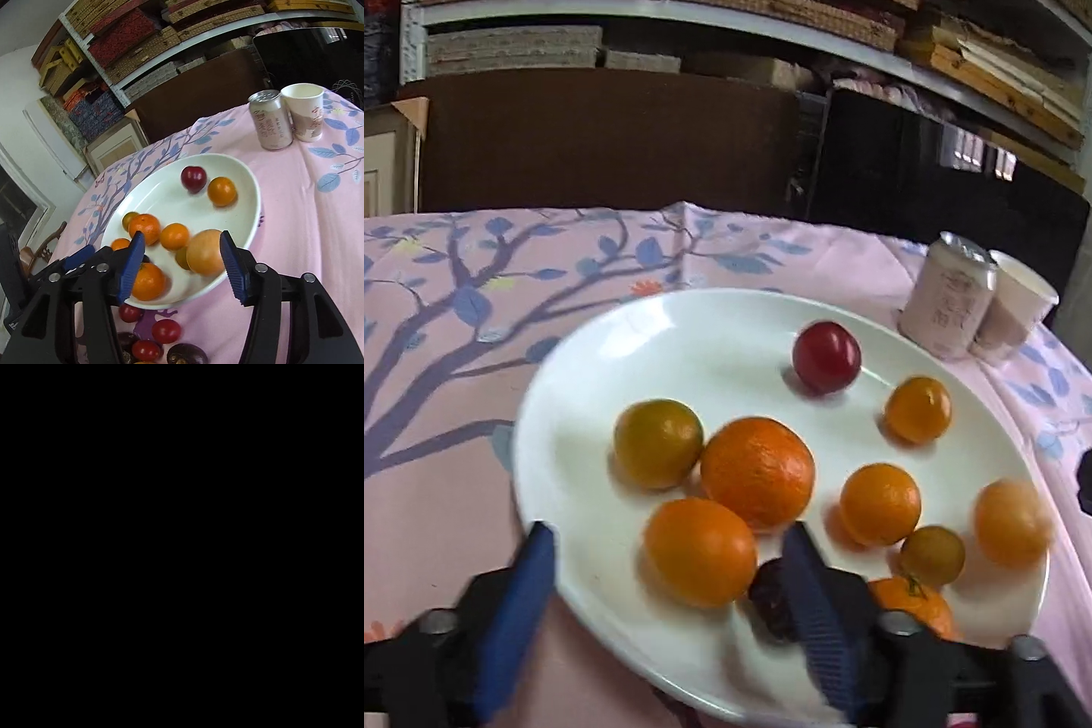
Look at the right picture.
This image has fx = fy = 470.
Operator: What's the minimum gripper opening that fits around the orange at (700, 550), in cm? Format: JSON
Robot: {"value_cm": 3.9}
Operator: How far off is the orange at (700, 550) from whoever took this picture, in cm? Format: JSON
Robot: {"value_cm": 14.2}
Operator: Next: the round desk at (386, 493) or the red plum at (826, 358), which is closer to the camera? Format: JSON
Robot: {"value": "round desk"}
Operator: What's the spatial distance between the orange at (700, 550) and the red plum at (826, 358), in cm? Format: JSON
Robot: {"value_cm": 14.4}
